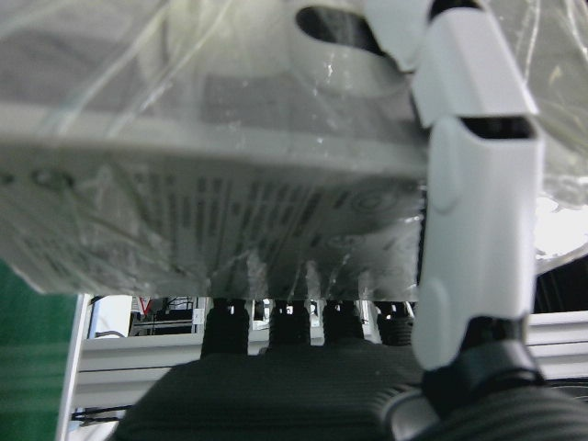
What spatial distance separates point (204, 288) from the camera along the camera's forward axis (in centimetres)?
14.8

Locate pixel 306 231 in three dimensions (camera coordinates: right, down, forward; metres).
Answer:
(0.003, 0.002, 0.124)

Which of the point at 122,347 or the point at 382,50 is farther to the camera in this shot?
the point at 122,347

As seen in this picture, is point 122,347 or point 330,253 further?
point 122,347

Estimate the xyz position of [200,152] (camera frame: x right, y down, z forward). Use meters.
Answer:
(-0.021, -0.016, 0.094)

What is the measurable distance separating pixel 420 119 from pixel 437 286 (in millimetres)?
34

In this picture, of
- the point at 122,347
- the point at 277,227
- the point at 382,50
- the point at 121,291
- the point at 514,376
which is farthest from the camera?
the point at 122,347

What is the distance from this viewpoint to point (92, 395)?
1.275ft

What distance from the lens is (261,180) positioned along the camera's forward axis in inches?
4.00

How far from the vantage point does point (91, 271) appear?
13.7 centimetres

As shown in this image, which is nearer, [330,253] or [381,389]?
[381,389]

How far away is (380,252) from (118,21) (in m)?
0.085

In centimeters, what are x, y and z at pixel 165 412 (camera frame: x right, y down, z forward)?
(-2.8, 4.1, 9.2)

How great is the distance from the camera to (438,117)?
81 mm

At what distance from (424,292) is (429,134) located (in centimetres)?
3.4

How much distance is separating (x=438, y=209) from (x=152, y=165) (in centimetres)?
6.3

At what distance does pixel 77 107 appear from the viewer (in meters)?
0.081

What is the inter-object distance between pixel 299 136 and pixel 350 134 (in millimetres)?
11

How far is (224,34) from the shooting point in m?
0.095

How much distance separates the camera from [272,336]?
0.566 feet

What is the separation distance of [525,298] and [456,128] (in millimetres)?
33

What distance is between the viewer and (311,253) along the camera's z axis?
129mm

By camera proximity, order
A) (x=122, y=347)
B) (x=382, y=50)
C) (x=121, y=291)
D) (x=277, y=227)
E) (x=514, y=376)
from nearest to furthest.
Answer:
(x=514, y=376)
(x=382, y=50)
(x=277, y=227)
(x=121, y=291)
(x=122, y=347)
